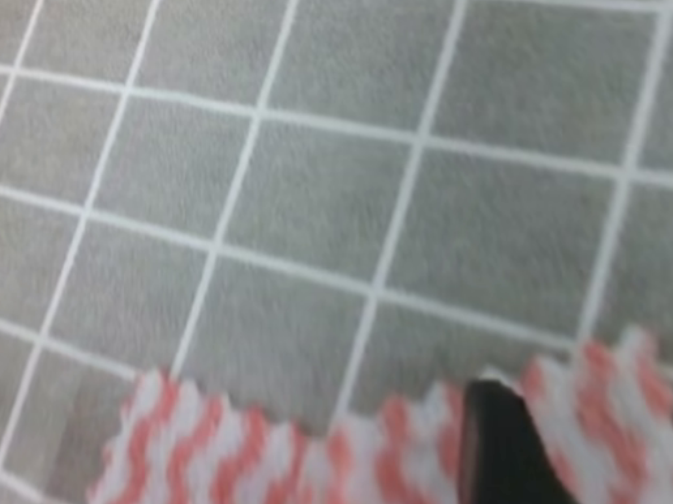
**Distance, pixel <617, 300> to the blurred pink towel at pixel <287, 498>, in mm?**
86 mm

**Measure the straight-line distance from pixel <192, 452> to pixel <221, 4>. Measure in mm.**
125 mm

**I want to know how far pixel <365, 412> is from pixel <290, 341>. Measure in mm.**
26 mm

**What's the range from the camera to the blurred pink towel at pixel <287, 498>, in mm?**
185 mm

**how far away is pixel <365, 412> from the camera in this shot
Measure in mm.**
183 mm

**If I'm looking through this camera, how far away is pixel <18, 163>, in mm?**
244 mm

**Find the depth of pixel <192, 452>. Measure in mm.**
197 mm

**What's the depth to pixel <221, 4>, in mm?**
227 mm

